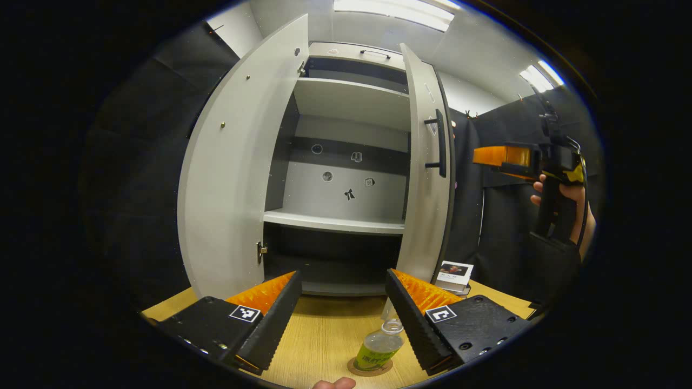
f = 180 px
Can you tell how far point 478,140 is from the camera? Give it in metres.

The depth is 0.988 m.

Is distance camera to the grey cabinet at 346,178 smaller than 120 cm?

Yes.

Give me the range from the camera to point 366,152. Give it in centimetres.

About 65.4 cm.

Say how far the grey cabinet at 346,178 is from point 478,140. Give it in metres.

roughly 1.121 m

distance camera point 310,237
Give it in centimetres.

Its depth is about 62.3 cm.

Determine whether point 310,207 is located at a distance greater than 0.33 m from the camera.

Yes.

